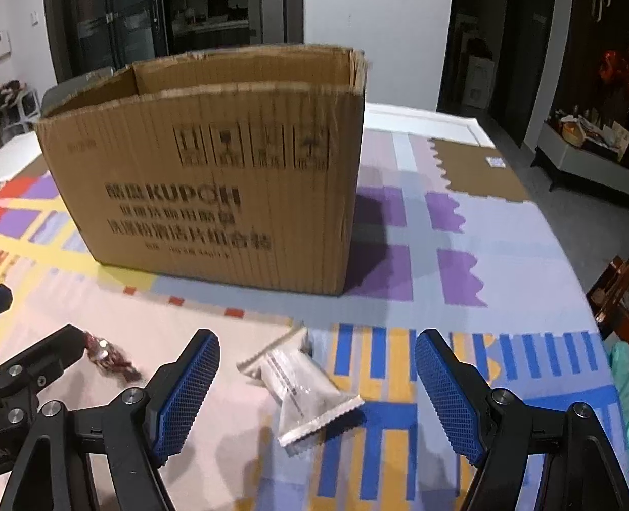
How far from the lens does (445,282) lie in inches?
9.46

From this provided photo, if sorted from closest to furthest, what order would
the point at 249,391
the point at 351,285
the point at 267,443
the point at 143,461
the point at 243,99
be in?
1. the point at 143,461
2. the point at 243,99
3. the point at 267,443
4. the point at 249,391
5. the point at 351,285

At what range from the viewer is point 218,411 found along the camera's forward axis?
0.17m

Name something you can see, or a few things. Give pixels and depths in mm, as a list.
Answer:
- flat silver-white sealed snack packet (305,386): 155 mm

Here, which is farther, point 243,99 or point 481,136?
point 481,136

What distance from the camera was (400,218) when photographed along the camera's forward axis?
0.973 ft

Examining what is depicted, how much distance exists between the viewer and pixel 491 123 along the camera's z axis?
98.97 inches

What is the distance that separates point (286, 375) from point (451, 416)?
3.86 inches

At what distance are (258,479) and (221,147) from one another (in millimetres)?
181

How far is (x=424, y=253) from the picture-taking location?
263mm

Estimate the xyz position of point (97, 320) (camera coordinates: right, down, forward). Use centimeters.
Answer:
(-17.9, 5.5, 20.9)

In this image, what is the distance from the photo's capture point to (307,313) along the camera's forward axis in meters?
0.22

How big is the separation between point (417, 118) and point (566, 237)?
1.53 meters

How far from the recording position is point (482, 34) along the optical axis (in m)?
2.42

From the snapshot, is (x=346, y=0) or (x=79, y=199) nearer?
(x=79, y=199)

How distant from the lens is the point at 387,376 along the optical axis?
0.611 ft

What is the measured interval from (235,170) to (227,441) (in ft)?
0.51

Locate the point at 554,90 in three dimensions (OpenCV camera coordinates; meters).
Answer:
(1.742, -1.184, 1.517)
